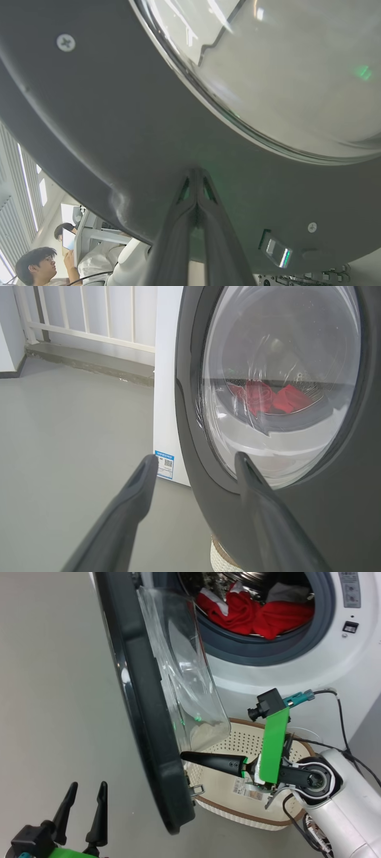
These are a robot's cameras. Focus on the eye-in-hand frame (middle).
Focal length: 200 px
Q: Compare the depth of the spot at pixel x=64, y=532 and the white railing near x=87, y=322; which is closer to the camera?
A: The spot at pixel x=64, y=532
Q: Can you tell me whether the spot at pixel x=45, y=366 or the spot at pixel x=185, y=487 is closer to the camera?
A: The spot at pixel x=185, y=487
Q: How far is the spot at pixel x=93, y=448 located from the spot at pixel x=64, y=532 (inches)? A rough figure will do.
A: About 12 inches
